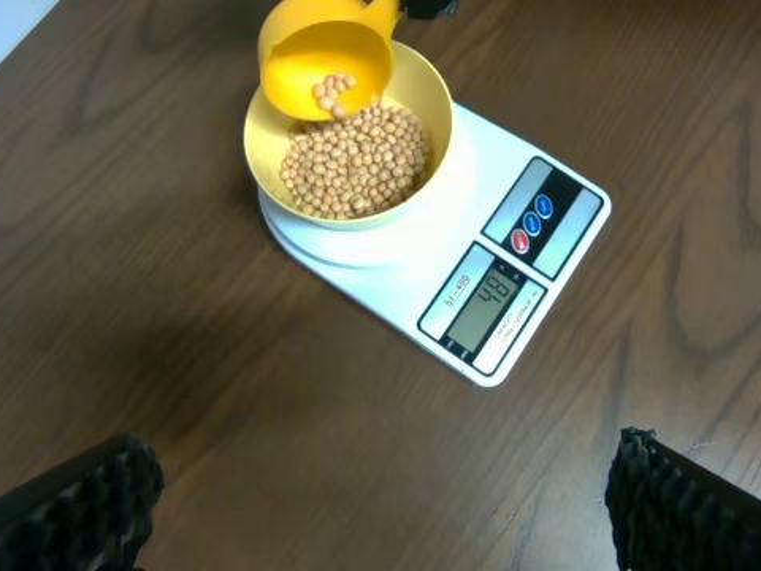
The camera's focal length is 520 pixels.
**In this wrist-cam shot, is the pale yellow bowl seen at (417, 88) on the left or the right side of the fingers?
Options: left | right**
right

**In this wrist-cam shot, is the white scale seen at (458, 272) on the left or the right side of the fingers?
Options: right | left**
right

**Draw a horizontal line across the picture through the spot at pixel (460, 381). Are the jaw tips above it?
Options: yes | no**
no

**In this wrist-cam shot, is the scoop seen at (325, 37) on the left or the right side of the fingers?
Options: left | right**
left

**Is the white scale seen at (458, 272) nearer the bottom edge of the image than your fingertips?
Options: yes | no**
no

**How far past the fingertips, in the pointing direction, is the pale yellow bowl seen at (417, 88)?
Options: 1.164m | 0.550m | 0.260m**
0.260m

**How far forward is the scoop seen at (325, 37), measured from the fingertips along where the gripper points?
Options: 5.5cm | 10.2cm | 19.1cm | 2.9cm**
19.1cm

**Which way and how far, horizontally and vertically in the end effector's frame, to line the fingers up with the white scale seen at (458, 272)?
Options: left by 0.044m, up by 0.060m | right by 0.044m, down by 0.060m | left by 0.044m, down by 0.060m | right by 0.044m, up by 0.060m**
right by 0.044m, down by 0.060m

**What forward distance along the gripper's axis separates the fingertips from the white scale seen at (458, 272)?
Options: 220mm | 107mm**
220mm

